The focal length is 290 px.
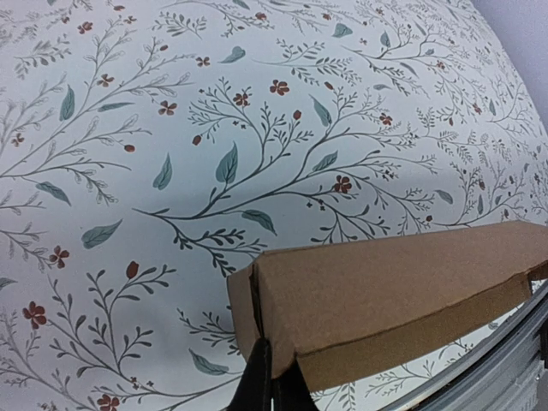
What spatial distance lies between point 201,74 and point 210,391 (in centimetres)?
23.5

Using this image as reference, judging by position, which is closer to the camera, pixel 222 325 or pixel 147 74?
pixel 222 325

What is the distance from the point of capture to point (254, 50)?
0.780 ft

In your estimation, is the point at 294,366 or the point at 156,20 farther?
the point at 156,20

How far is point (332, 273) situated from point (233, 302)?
91mm

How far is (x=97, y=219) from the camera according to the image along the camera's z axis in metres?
0.172

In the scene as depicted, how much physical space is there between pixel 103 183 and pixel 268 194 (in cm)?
11.7

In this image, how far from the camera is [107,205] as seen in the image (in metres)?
0.176

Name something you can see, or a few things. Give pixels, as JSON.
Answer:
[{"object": "paper box", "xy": [402, 287]}]

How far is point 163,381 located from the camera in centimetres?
15.5

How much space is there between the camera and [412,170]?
24.6 cm

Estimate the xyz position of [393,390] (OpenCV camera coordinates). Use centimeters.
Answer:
(9.9, 15.3, 18.8)

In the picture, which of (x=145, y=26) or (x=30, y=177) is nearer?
(x=30, y=177)

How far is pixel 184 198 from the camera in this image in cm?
19.1

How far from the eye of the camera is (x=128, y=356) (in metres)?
0.154

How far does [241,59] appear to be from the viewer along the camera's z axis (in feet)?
0.761

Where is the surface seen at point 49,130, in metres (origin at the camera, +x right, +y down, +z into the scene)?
(-0.171, -0.054, 0.176)

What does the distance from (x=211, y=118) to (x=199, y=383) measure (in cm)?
18.7
